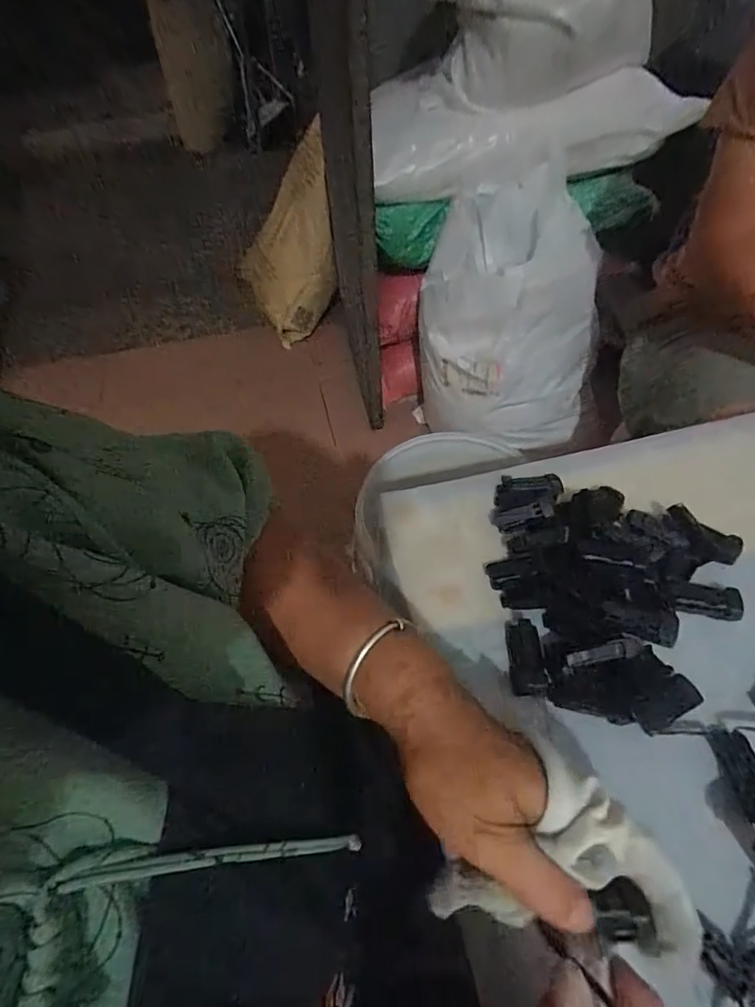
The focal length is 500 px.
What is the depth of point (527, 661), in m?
0.331
